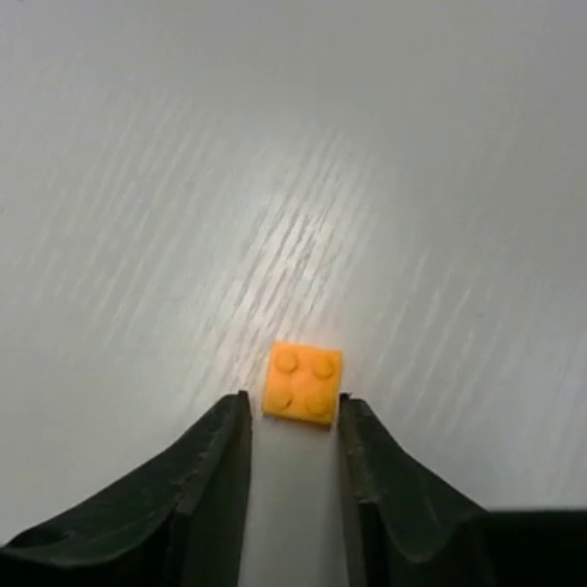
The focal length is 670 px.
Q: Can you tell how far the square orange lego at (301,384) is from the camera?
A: 150 millimeters
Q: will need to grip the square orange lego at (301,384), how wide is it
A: 16 millimeters
